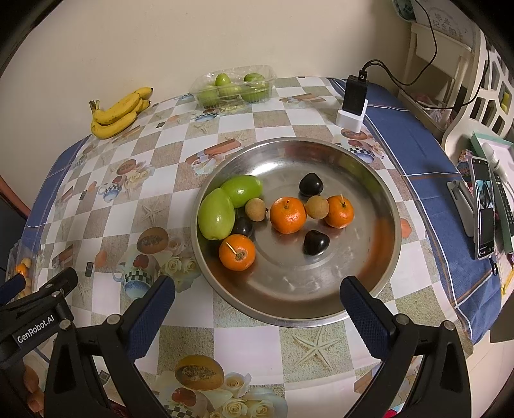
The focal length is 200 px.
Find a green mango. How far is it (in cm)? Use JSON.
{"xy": [217, 213], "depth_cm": 19.2}
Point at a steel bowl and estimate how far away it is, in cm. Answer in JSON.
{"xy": [289, 288], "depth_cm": 19.3}
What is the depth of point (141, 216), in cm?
26.0
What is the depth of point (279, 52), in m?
0.382
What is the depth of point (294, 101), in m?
0.366
